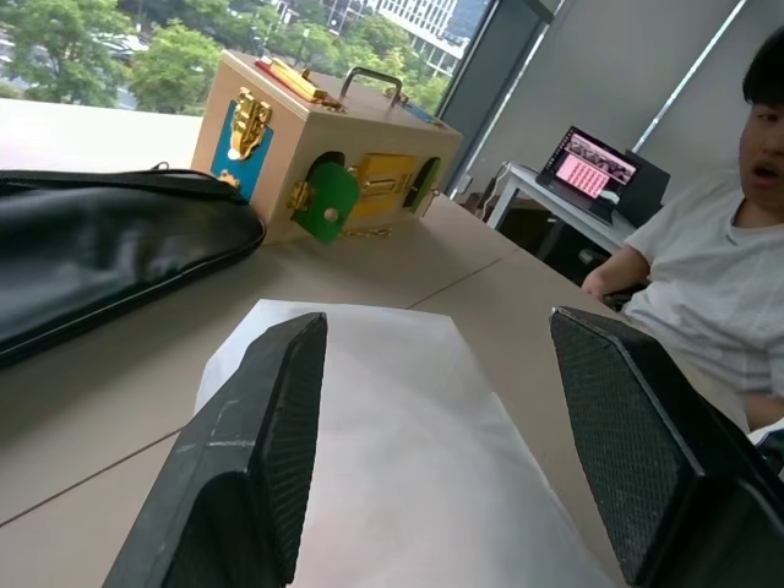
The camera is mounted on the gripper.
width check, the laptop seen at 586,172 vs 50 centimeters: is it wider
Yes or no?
No
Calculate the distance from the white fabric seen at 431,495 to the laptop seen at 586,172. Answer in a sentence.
They're about 158.8 centimeters apart.
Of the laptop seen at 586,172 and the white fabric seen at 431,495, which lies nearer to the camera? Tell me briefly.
the white fabric
